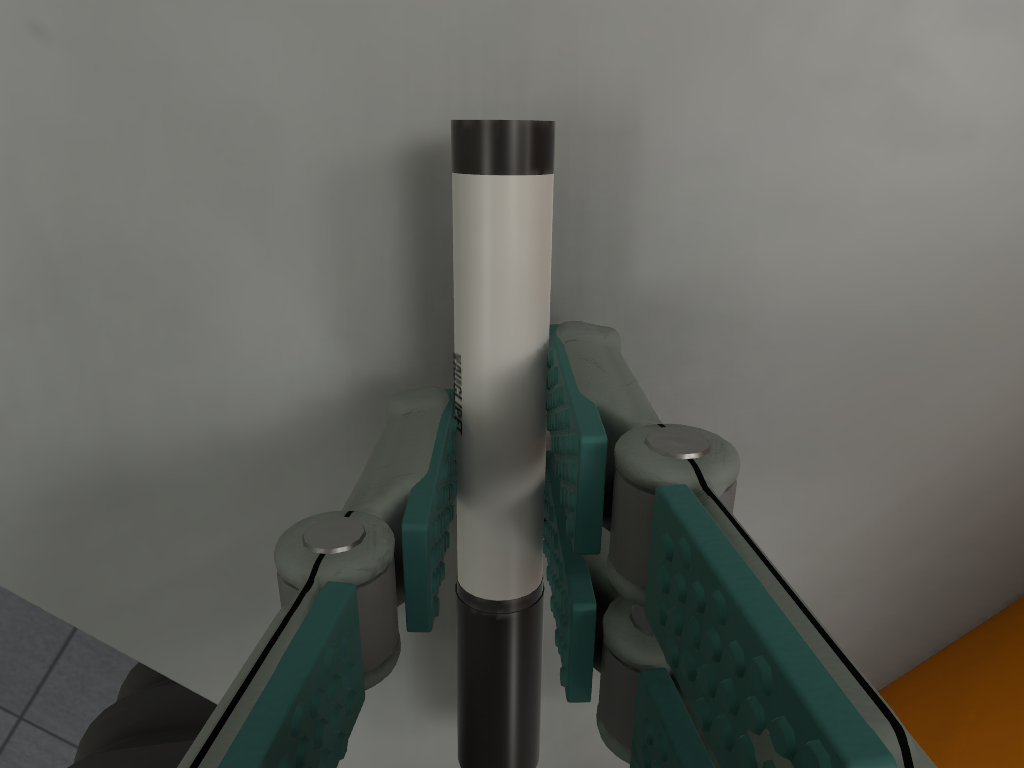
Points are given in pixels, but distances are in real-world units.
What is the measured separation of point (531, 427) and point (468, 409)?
1.2 cm

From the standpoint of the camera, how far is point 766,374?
158mm

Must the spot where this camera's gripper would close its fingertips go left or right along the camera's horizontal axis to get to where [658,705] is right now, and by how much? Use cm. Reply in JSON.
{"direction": "right", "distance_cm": 1.9}

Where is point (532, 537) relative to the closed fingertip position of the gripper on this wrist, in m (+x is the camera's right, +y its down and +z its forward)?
(0.006, 0.013, 0.010)

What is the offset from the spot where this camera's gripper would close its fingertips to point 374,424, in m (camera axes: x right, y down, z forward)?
(-0.028, -0.007, 0.034)

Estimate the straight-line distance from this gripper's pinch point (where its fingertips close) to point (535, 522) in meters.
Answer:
0.016

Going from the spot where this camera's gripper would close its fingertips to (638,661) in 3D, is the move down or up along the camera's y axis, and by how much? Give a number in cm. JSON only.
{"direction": "down", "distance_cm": 1.9}

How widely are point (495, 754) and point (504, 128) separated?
4.77 inches

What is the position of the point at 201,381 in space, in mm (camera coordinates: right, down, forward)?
(-67, -1, 162)

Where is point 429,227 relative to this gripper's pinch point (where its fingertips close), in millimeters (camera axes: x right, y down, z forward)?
(-15, -47, 21)

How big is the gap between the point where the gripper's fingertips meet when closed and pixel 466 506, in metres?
0.013

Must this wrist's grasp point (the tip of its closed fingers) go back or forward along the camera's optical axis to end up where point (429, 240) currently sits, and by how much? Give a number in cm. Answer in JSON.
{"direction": "forward", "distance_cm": 2.2}

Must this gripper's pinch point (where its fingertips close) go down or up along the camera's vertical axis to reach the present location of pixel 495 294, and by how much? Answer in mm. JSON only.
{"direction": "up", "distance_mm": 30}

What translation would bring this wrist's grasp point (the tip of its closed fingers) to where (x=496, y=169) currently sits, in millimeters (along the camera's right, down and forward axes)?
(-1, -49, -14)

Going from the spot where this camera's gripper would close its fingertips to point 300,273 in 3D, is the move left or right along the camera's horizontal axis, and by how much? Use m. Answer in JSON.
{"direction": "left", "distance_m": 0.042}

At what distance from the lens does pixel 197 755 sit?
0.211 ft

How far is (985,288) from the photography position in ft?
0.498

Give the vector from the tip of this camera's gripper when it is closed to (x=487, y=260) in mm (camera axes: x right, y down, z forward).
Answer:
(-2, -36, -9)

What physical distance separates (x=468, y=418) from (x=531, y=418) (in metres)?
0.011

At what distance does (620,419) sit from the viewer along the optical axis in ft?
0.325
